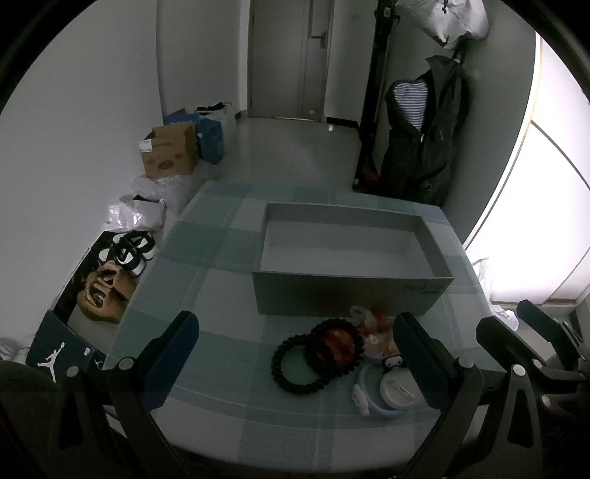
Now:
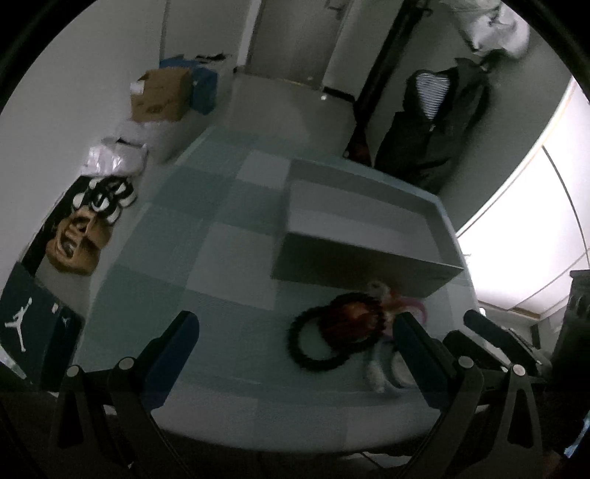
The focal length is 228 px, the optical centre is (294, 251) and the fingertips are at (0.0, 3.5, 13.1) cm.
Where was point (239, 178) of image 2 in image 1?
[233, 227]
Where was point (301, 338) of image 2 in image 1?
[284, 365]
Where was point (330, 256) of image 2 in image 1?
[300, 289]
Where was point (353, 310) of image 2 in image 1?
[333, 337]
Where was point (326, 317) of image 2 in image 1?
[307, 344]
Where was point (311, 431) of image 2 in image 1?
[295, 450]
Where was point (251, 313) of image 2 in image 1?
[240, 344]
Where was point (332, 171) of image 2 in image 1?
[306, 208]
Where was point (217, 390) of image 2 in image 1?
[208, 410]
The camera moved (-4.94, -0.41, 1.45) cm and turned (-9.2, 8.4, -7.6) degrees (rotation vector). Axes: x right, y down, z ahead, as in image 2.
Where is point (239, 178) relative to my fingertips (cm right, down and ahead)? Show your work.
In image 1: (233, 227)
Lens distortion: small
With the camera's turn undone = (233, 227) rotated by (9.2, -8.4, 7.6) degrees = (199, 176)
Shift in x = 199 − 239 = -40 px
Pixels from centre = 199 − 294 = -95 px
Depth = (focal length × move right − pixels from centre × move ahead) ÷ shift = (228 × (-4.94) − (-95) × 1.45) ÷ (-40) = (-1126.32 − (-137.75)) ÷ (-40) = -988.57 ÷ (-40) = 24.7 cm
Right of the camera ≈ -6.4 cm
Down from the camera ≈ -8.4 cm
From the fingertips = (right, down, depth) − fingertips = (-6.4, -8.4, 24.7) − (0.0, 3.5, 13.1) = (-6.4, -11.9, 11.6) cm
Would the fingertips close on that exact spot? no
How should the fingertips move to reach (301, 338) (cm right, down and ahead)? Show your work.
In image 1: (284, 365)
Lens distortion: small
With the camera's turn undone = (284, 365) rotated by (9.2, -8.4, 7.6) degrees = (240, 320)
Shift in x = 240 − 301 = -61 px
Pixels from centre = 240 − 294 = -54 px
Depth = (focal length × move right − pixels from centre × move ahead) ÷ shift = (228 × (-4.94) − (-54) × 1.45) ÷ (-61) = (-1126.32 − (-78.3)) ÷ (-61) = -1048.02 ÷ (-61) = 17.2 cm
Right of the camera ≈ 0.6 cm
Down from the camera ≈ 7.0 cm
From the fingertips = (right, down, depth) − fingertips = (0.6, 7.0, 17.2) − (0.0, 3.5, 13.1) = (0.6, 3.5, 4.1) cm
Would the fingertips close on that exact spot? no
